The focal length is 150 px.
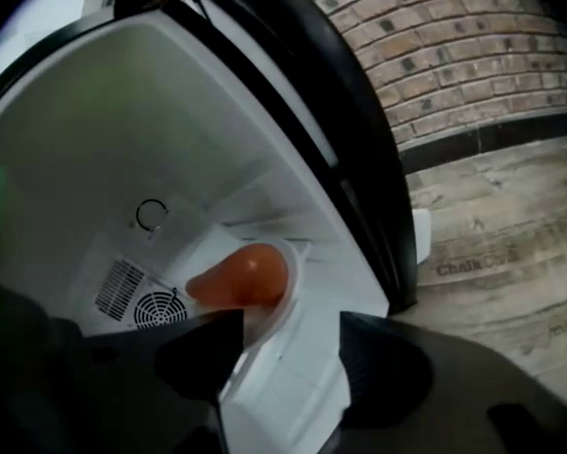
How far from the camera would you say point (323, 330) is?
0.248m

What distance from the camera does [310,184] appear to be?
0.319ft

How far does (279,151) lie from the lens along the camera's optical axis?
0.267 feet

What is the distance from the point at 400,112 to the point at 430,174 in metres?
0.210

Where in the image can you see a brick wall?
(454,41)

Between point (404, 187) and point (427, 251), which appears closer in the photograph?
point (404, 187)

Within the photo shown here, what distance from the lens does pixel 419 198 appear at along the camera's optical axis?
0.352 metres

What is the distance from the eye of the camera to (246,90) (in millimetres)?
65

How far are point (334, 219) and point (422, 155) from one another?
0.526 metres

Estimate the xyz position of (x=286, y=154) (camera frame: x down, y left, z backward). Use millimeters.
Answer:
(-41, -2, -85)

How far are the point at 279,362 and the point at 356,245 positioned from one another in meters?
0.297

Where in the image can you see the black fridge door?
(355,173)

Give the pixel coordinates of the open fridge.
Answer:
(82,153)

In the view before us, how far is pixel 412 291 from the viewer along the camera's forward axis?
0.632 feet

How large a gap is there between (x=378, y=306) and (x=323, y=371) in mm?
145

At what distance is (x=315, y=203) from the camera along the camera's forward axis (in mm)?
104

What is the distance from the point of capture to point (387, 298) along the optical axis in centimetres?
21.0

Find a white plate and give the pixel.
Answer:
(264,322)

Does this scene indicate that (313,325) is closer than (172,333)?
No

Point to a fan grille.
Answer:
[144, 303]

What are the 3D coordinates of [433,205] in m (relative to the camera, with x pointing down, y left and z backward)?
(-0.061, -0.394, -0.309)
